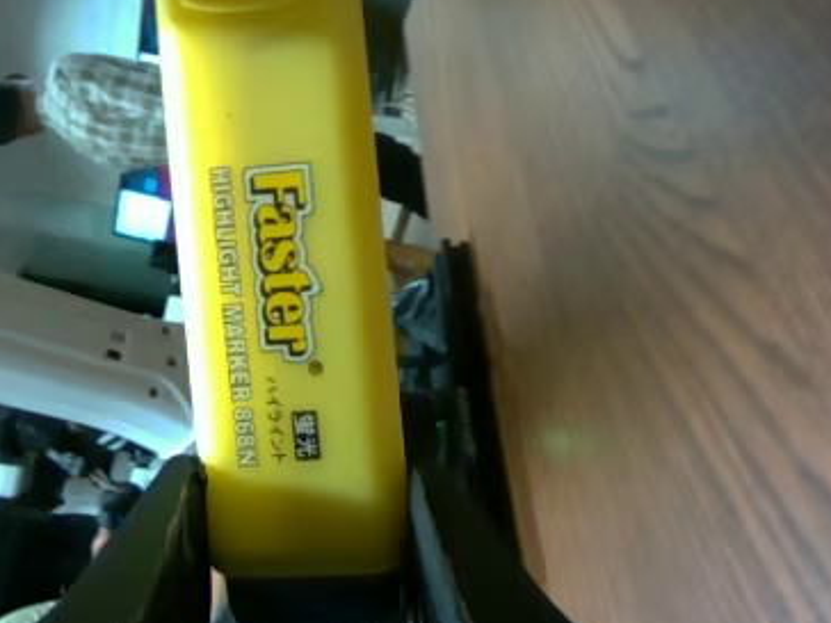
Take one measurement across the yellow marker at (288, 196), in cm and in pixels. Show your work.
Real size ~ 2.2 cm
Edges: (179, 207), (374, 189)
Apparent size = sqrt((374 - 179)**2 + (207 - 189)**2) = 196 px
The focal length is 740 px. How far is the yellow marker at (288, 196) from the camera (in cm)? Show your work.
Depth = focal length * real size / apparent size = 740 * 2.2 / 196 = 8.3 cm
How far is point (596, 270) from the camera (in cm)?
36.5
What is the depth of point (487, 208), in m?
0.518
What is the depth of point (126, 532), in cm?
7.1
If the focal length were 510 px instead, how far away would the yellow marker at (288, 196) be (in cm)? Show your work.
Depth = focal length * real size / apparent size = 510 * 2.2 / 196 = 5.7 cm
